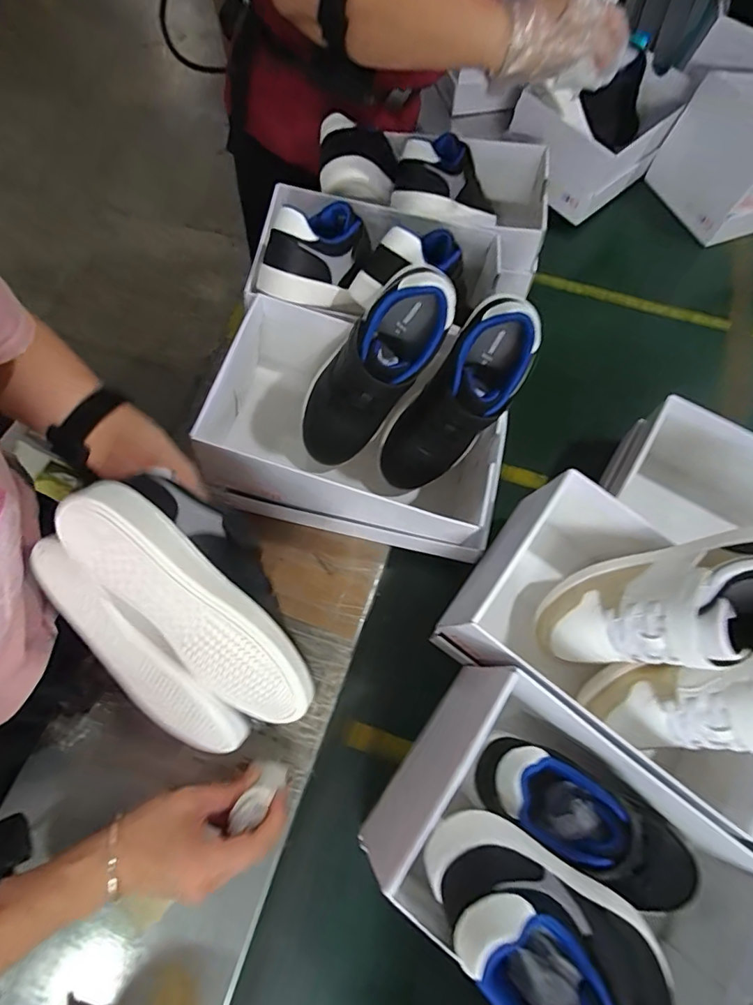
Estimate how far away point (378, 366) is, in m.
0.442
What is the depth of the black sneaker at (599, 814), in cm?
41.1
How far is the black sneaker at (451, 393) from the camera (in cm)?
48.9
